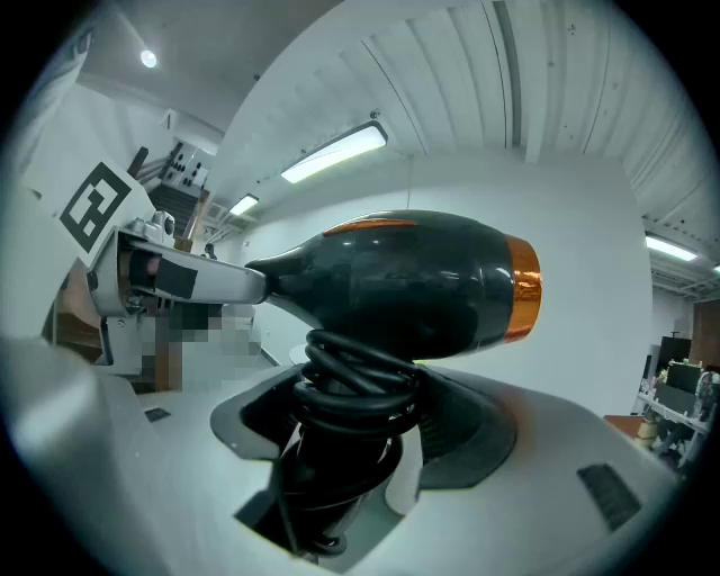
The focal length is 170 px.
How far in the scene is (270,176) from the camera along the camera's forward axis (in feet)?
7.004

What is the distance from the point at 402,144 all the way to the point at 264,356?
3167mm

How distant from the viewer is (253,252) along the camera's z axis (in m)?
3.227

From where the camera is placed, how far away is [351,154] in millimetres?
1172

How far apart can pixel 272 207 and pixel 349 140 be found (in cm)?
282.1

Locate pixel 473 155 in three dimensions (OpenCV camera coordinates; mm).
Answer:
(970, -1112, 1085)

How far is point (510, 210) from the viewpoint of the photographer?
2.939ft

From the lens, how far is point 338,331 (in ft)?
0.318

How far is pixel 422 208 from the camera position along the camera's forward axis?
1.300 m

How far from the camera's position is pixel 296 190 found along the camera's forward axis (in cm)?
246.7

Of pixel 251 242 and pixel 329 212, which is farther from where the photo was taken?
pixel 251 242

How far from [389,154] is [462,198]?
0.914m

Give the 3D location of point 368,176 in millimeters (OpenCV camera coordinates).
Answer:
(101, -1246, 1740)

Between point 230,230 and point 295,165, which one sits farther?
point 230,230

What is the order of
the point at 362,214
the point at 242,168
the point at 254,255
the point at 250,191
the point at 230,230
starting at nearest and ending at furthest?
the point at 362,214 → the point at 242,168 → the point at 250,191 → the point at 254,255 → the point at 230,230

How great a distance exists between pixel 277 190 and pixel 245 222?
1.869 m

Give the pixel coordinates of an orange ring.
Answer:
[524,288]

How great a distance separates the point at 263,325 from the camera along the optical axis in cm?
240.9
